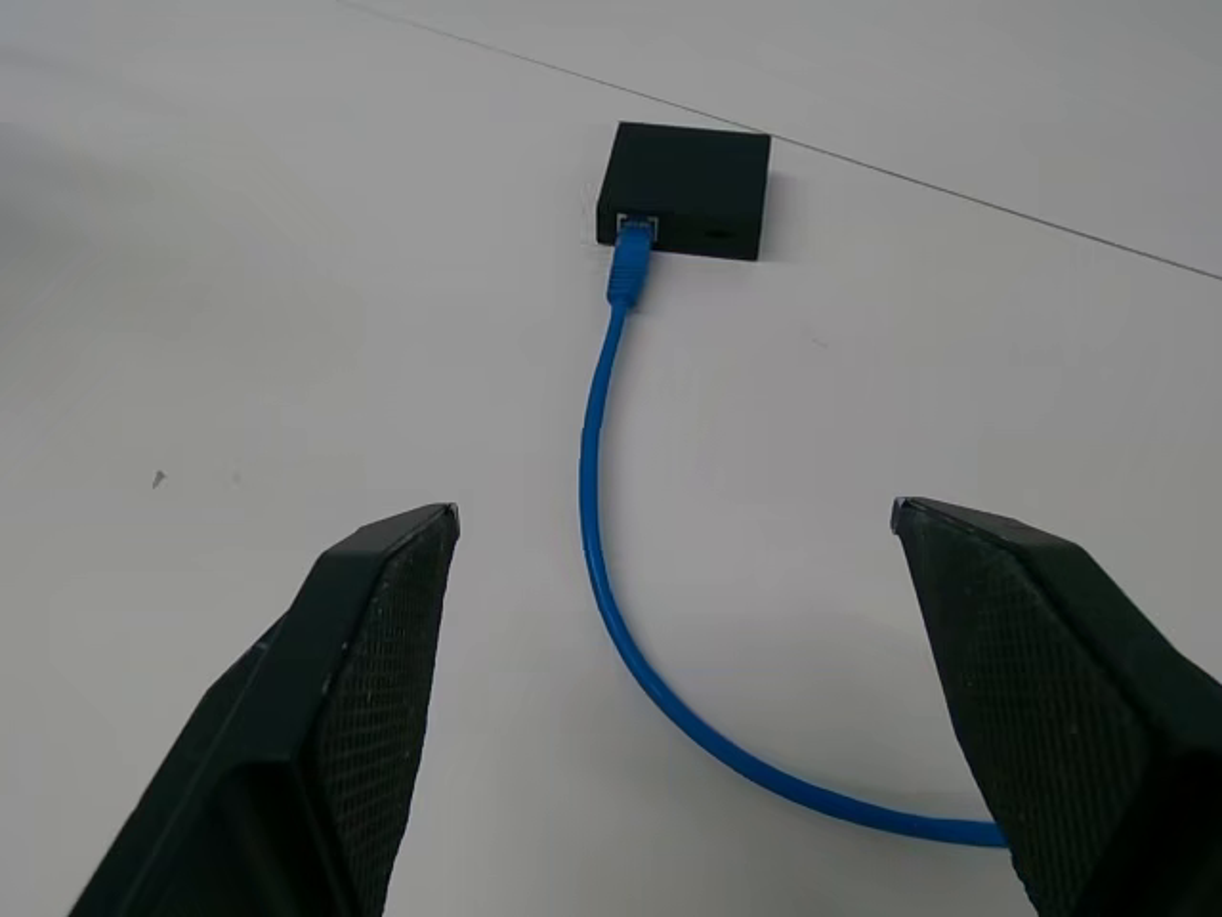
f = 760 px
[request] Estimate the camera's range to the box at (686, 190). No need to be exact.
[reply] 27 centimetres.
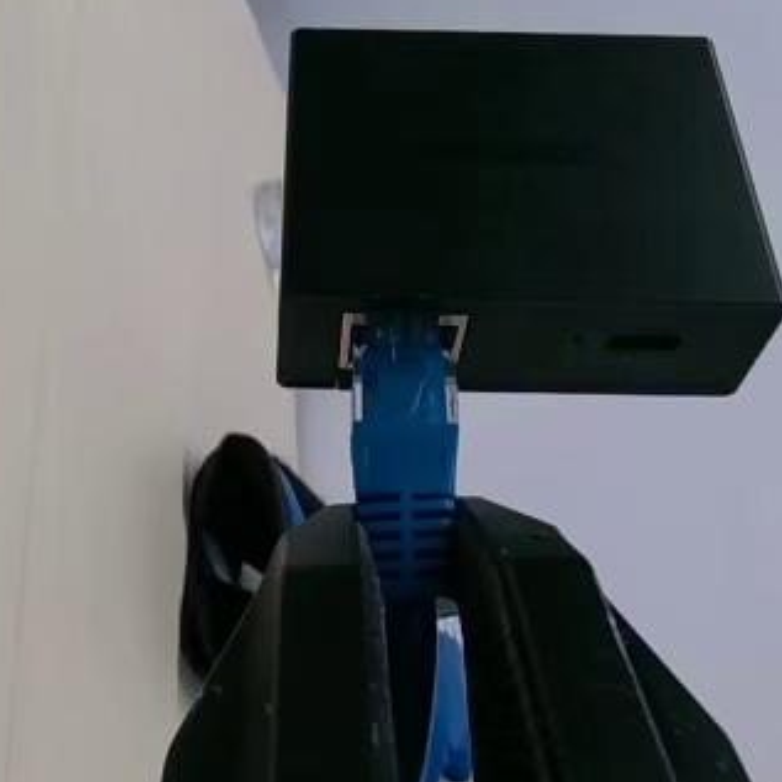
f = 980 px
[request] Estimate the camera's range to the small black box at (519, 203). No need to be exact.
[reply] 11 centimetres.
